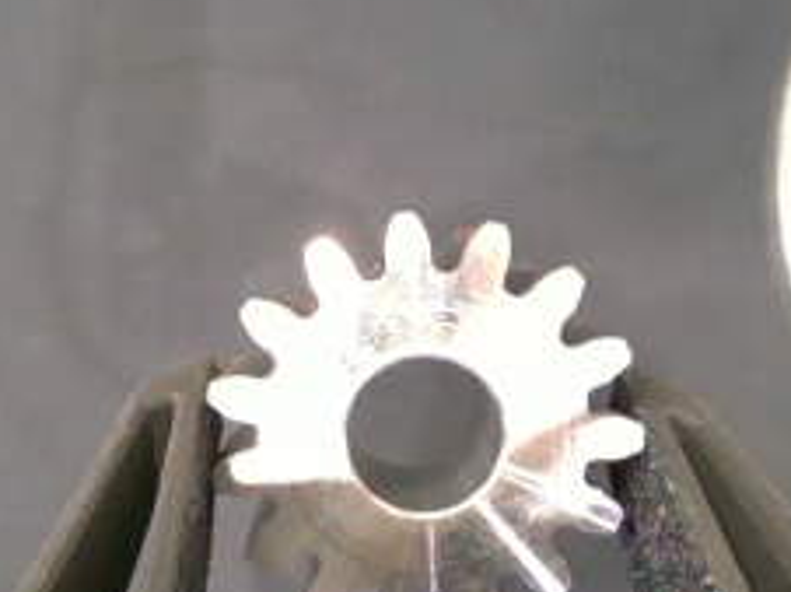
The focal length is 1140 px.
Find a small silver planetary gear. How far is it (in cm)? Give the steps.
Location: (425, 523)
Endpoints: (225, 462), (590, 399)
Apparent size = sqrt((590 - 225)**2 + (462 - 399)**2) = 370 px
Real size ~ 3.5 cm
Depth = focal length * real size / apparent size = 1140 * 3.5 / 370 = 10.8 cm
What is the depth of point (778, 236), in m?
0.191
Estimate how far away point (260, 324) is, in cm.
10.8
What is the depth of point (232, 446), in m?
0.113
